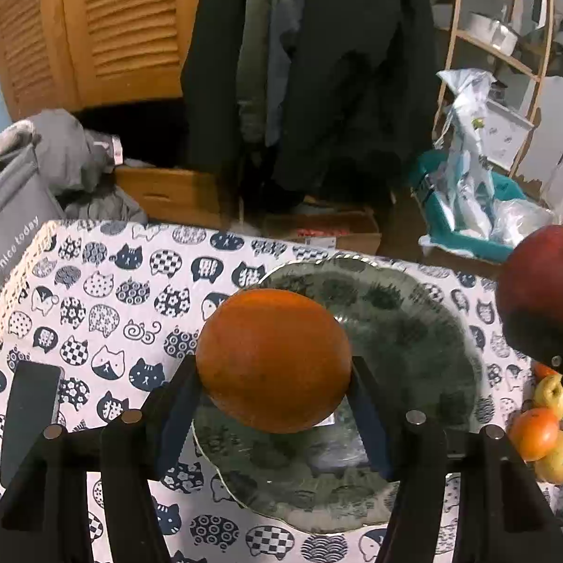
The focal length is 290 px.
**the orange near (x=272, y=354) how wide
[cm]**
roughly 5.6 centimetres

**Is it the orange near (x=272, y=354) or the teal bin that's closer to the camera?**
the orange

**How far is the teal bin near (x=506, y=188) away from the orange near (x=272, y=354), in cm?**
roughly 83.8 centimetres

